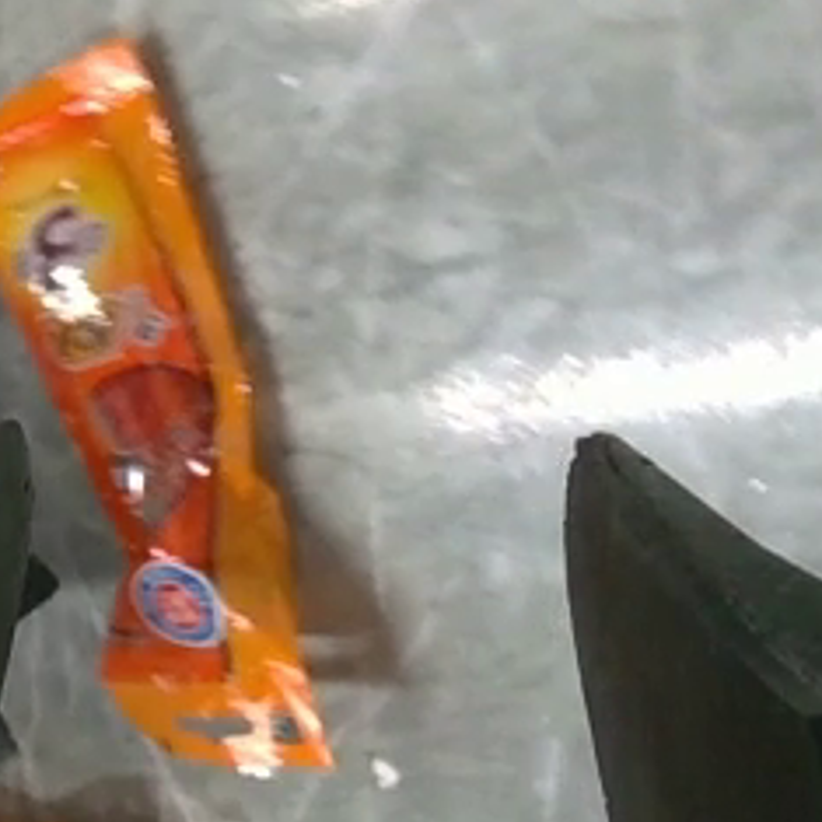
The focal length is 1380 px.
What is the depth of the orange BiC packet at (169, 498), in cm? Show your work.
Actual span ~ 18.0 cm
Edges: (28, 84), (262, 770)
Apparent span = sqrt((262 - 28)**2 + (770 - 84)**2) = 725 px
Distance = focal length * actual span / apparent span = 1380 * 18.0 / 725 = 34.3 cm
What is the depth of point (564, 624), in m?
0.311
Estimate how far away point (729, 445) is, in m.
0.274
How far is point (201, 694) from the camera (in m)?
0.347
